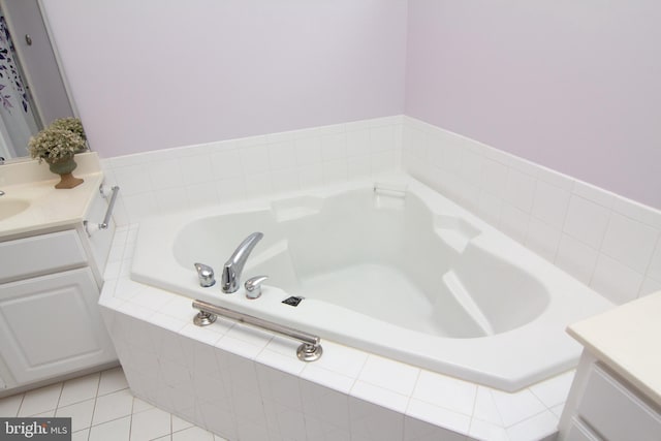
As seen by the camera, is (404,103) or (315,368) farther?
(404,103)

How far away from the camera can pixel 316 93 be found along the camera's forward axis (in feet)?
6.62

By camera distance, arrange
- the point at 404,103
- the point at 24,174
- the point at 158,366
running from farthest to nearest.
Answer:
the point at 404,103, the point at 24,174, the point at 158,366

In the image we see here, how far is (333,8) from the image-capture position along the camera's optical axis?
1.88 m

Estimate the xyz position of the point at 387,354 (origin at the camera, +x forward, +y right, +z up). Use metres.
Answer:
(1.10, 0.16, -0.37)

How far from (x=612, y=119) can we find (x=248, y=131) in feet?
4.91

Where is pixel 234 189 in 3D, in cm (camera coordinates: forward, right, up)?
(204, -50, 16)

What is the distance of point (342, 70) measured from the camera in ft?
6.64

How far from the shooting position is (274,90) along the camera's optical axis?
194 centimetres

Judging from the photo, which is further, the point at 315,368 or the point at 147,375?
the point at 147,375

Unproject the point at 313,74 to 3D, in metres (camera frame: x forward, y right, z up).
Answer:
(1.98, -0.09, 0.73)

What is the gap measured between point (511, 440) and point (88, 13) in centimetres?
203

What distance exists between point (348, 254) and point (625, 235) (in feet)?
4.29

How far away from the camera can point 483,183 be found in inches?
66.6

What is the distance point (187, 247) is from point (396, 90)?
4.48ft

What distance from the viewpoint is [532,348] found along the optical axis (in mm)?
1061

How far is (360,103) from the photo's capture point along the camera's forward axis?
2.13 meters

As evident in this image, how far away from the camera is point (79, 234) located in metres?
1.48

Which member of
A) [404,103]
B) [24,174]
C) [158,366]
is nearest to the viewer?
[158,366]

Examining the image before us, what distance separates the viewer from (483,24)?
1.54 meters

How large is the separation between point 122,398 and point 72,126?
47.1 inches

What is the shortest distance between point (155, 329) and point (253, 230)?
30.6 inches

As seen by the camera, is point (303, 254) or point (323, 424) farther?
point (303, 254)
